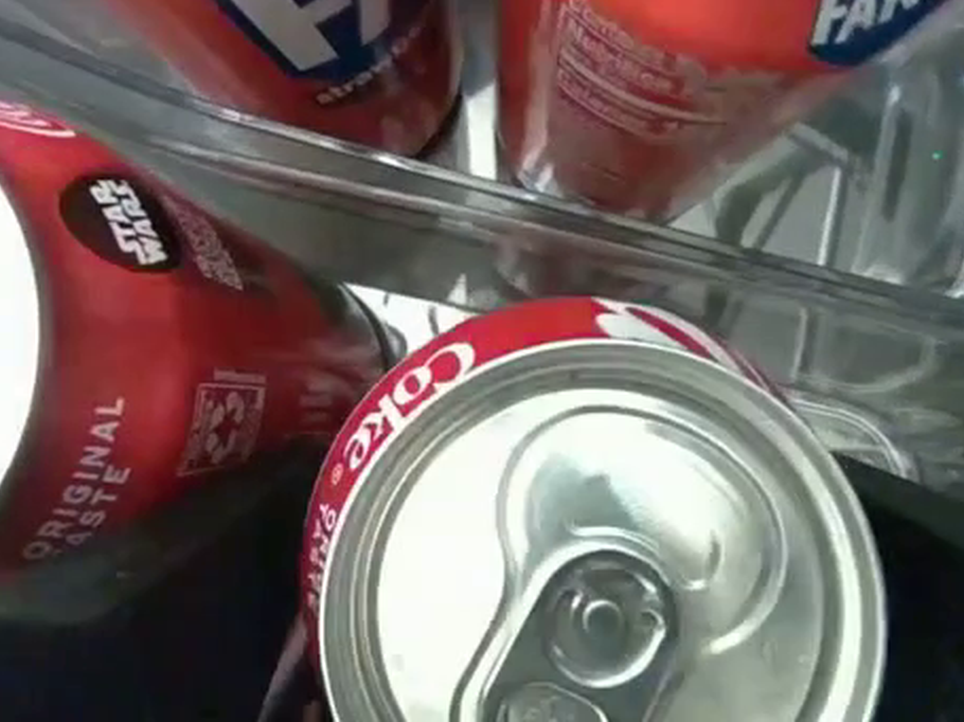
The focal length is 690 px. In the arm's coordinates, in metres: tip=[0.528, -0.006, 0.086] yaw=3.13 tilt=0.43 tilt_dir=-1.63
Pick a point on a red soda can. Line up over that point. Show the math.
Red soda can: at (596, 532)
Going straight down, the gripper lands at: (558, 468)
Offset right in the picture ≈ -0.001 m
Offset up in the picture ≈ -0.003 m
Picture right, in the arm's axes = (cos(yaw), sin(yaw)) = (cos(3.13), sin(3.13)) = (-1.000, 0.012)
Picture up, in the arm's axes = (-sin(yaw), cos(yaw)) = (-0.012, -1.000)
Move = offset right × picture right + offset up × picture up = -0.001 × (-1.000, 0.012) + (-0.003) × (-0.012, -1.000) = (0.001, 0.003) m
New position = tip + move = (0.528, -0.006) + (0.001, 0.003) = (0.529, -0.003) m
Length of the move = √(0.001² + 0.003²) = 0.003 m
Lined up before moving (within 0.02 m)? 0.003 < 0.02, so yes
